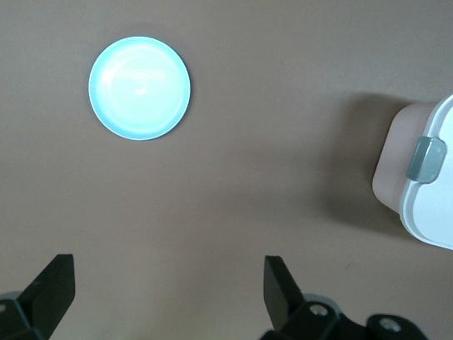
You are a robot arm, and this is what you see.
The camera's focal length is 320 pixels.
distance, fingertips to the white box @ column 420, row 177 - 0.449 m
